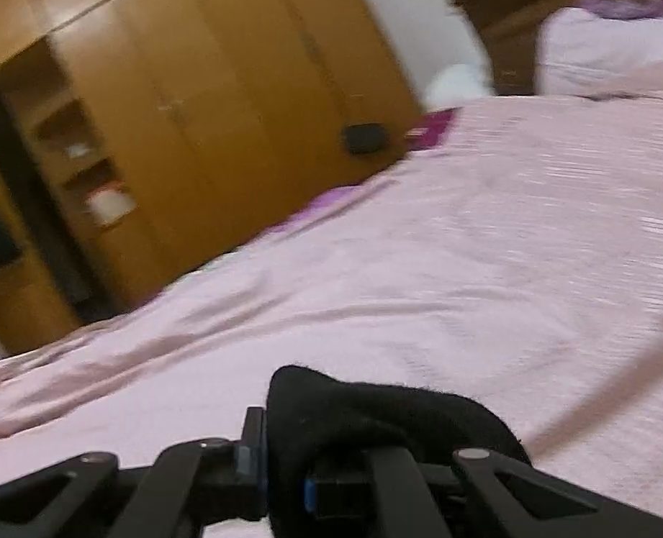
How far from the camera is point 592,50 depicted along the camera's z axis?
3.489 ft

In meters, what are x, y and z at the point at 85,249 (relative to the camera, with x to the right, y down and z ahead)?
(-1.449, -0.131, 2.938)

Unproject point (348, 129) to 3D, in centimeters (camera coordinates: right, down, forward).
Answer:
(9.2, -71.7, 268.5)

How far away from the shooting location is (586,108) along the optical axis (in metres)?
0.920

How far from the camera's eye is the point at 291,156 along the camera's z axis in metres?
2.677

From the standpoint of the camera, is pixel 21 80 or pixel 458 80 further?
pixel 21 80

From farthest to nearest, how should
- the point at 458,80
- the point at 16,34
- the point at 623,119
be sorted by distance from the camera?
1. the point at 16,34
2. the point at 458,80
3. the point at 623,119

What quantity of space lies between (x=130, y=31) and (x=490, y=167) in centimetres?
219.5

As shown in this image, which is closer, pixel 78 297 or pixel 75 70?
pixel 75 70

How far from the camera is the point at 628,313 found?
16.02 inches

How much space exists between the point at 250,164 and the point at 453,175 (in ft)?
5.664

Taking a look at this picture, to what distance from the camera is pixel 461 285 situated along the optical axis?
62.0cm

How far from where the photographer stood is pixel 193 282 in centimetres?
111.9

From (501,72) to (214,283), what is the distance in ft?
3.944

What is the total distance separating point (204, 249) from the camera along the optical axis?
2.682 meters

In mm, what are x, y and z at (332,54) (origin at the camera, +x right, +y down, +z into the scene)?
(24, -1117, 2635)

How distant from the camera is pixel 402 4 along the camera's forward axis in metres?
2.373

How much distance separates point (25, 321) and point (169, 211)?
114.2 centimetres

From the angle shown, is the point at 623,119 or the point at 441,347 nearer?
the point at 441,347

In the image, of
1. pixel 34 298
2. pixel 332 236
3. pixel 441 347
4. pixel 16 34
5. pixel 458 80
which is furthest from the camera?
pixel 34 298

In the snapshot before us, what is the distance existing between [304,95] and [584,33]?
175.0 cm

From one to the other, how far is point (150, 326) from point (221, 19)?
2086mm

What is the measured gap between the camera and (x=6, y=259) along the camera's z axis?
2581 millimetres
